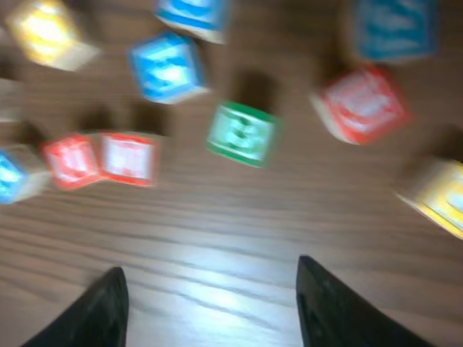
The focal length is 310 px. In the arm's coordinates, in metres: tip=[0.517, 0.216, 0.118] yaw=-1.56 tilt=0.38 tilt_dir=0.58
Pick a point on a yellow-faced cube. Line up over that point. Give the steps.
Yellow-faced cube: at (452, 194)
Spot straight below the gripper: (240, 204)
Offset right in the image ≈ 0.110 m
Offset up in the image ≈ 0.018 m
Image right, in the arm's axes = (cos(yaw), sin(yaw)) = (cos(-1.56), sin(-1.56)) = (0.011, -1.000)
Image up, in the arm's axes = (-sin(yaw), cos(yaw)) = (1.000, 0.011)
Move = offset right * image right + offset up * image up = 0.110 * (0.011, -1.000) + 0.018 * (1.000, 0.011) = (0.019, -0.110) m
Goal = tip + move = (0.517, 0.216) + (0.019, -0.110) = (0.536, 0.106) m
Length of the move = sqrt(0.019^2 + (-0.110)^2) = 0.112 m
Lined up already (within 0.02 m)? 0.112 >= 0.02, so no
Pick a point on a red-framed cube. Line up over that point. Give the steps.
Red-framed cube: at (129, 148)
Spot straight below the gripper: (240, 204)
Offset right in the image ≈ -0.065 m
Offset up in the image ≈ 0.038 m
Image right, in the arm's axes = (cos(yaw), sin(yaw)) = (cos(-1.56), sin(-1.56)) = (0.011, -1.000)
Image up, in the arm's axes = (-sin(yaw), cos(yaw)) = (1.000, 0.011)
Move = offset right * image right + offset up * image up = -0.065 * (0.011, -1.000) + 0.038 * (1.000, 0.011) = (0.037, 0.065) m
Goal = tip + move = (0.517, 0.216) + (0.037, 0.065) = (0.554, 0.281) m
Length of the move = sqrt(0.037^2 + 0.065^2) = 0.075 m
Lined up already (within 0.02 m)? 0.075 >= 0.02, so no
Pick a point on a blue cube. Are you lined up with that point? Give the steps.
Blue cube: at (200, 15)
Spot straight below the gripper: (240, 204)
Offset right in the image ≈ -0.021 m
Offset up in the image ≈ 0.110 m
Image right, in the arm's axes = (cos(yaw), sin(yaw)) = (cos(-1.56), sin(-1.56)) = (0.011, -1.000)
Image up, in the arm's axes = (-sin(yaw), cos(yaw)) = (1.000, 0.011)
Move = offset right * image right + offset up * image up = -0.021 * (0.011, -1.000) + 0.110 * (1.000, 0.011) = (0.110, 0.022) m
Goal = tip + move = (0.517, 0.216) + (0.110, 0.022) = (0.627, 0.238) m
Length of the move = sqrt(0.110^2 + 0.022^2) = 0.112 m
Lined up (within 0.02 m)? 0.112 >= 0.02, so no
